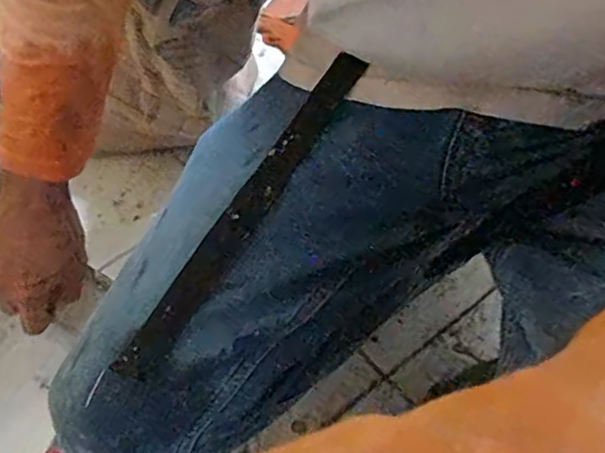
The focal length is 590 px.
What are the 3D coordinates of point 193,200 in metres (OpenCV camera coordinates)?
(-0.080, -0.019, 0.420)

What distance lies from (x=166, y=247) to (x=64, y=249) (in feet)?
0.427

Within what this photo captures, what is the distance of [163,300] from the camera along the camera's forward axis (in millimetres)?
390

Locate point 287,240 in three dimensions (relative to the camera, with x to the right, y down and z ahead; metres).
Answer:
(-0.012, 0.009, 0.399)

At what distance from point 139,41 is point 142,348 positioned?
30.5 cm

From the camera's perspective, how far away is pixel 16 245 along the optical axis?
0.456 metres

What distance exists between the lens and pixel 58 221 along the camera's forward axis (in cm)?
46.8

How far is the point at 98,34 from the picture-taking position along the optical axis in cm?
42.1

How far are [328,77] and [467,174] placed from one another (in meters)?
0.112

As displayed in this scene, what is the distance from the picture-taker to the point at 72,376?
1.324ft

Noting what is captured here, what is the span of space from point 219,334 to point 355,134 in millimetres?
159

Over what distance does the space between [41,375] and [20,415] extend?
45 millimetres

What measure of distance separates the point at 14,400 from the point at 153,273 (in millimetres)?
322

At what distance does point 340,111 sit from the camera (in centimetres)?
40.0

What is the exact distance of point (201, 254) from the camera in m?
0.394

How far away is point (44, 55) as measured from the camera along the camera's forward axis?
397mm

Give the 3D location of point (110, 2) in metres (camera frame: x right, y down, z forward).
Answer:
(-0.142, -0.165, 0.414)

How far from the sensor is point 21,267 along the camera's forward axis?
460 mm
